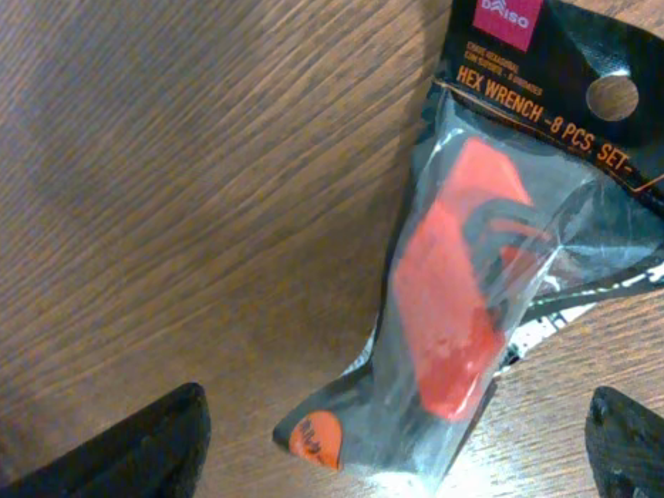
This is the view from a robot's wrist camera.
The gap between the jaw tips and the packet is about 2 inches.
